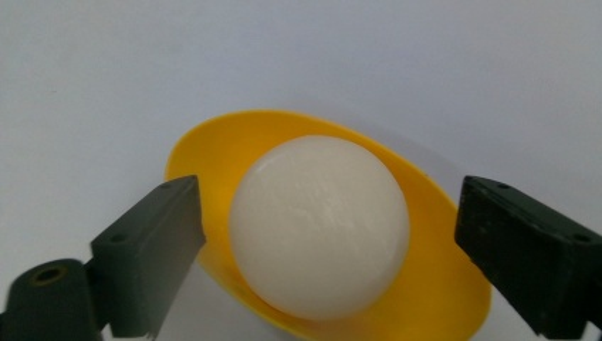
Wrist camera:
[INFO] d(the spot at pixel (x=533, y=277), the round white ball at (x=320, y=226)): 0.056 metres
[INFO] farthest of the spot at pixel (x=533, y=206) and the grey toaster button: no grey toaster button visible
[INFO] distance between the spot at pixel (x=219, y=66) and the spot at pixel (x=47, y=70): 0.129 metres
[INFO] yellow bowl position in the image: (x=418, y=283)
[INFO] more distant: the spot at pixel (x=358, y=67) or the spot at pixel (x=480, y=314): the spot at pixel (x=358, y=67)
